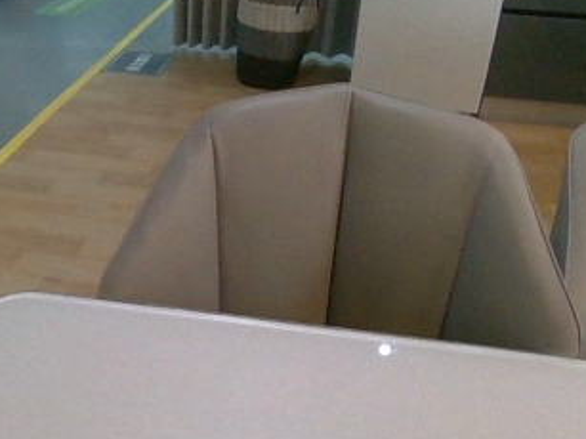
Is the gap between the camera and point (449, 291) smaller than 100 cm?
Yep.

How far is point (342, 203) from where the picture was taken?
83.9 cm.

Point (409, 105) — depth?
The depth is 84.2 cm.

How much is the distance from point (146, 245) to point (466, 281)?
Roughly 33.6 cm.

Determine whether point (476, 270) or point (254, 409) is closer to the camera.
I'd say point (254, 409).

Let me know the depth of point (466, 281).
Somewhere near 81.4 cm.

